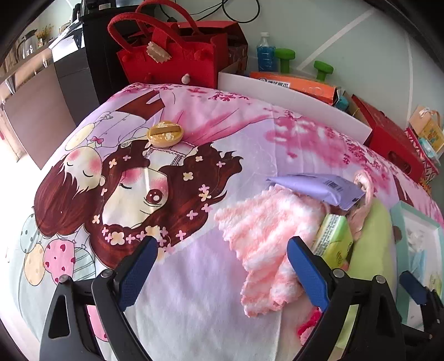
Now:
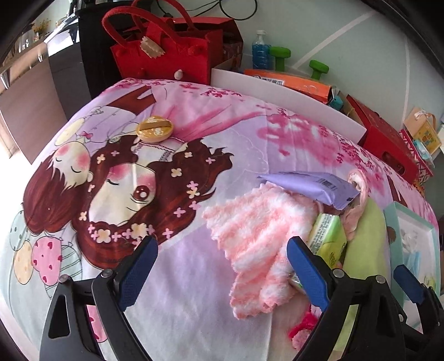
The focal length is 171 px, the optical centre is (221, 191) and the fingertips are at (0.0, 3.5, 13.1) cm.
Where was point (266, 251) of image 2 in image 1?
[276, 251]
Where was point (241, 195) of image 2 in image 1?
[251, 198]
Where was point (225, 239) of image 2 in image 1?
[237, 240]
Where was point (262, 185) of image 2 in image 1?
[271, 188]
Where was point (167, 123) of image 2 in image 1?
[177, 128]
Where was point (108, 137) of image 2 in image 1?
[119, 142]
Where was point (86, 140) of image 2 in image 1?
[97, 145]
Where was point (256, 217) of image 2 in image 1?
[266, 218]
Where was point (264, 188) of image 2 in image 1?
[273, 190]
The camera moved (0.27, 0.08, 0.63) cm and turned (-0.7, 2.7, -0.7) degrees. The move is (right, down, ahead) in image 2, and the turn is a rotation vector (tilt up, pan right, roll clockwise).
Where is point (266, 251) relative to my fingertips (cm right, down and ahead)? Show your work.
In image 1: (276, 251)
Lens distortion: small
With the camera's turn undone = (276, 251) rotated by (0.7, -2.7, 0.7) degrees = (266, 248)
Disparity in y = 248 - 251 = -3 px, too small to triangulate
Estimated depth ≈ 11.9 cm
Right of the camera ≈ 3.4 cm
Down from the camera ≈ 4.5 cm
Offset = (right, down, depth) - fingertips = (3.4, 4.5, 11.9) - (0.0, 3.5, 13.1) = (3.4, 1.0, -1.2) cm
Between the fingers? maybe
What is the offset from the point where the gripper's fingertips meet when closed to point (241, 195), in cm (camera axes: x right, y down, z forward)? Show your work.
In image 1: (251, 198)
Lens distortion: small
With the camera's turn undone = (251, 198) rotated by (0.7, -2.7, 0.7) degrees = (243, 196)
Disparity in x = 243 - 241 = 2 px, too small to triangulate
Estimated depth ≈ 17.5 cm
Right of the camera = (x - centre x) * depth / focal length = (241 - 221) * 17.5 / 171 = 2.0 cm
Down from the camera = (y - centre y) * depth / focal length = (195 - 191) * 17.5 / 171 = 0.4 cm
Offset = (right, down, depth) - fingertips = (2.0, 0.4, 17.5) - (0.0, 3.5, 13.1) = (2.0, -3.1, 4.4) cm
Between the fingers? no
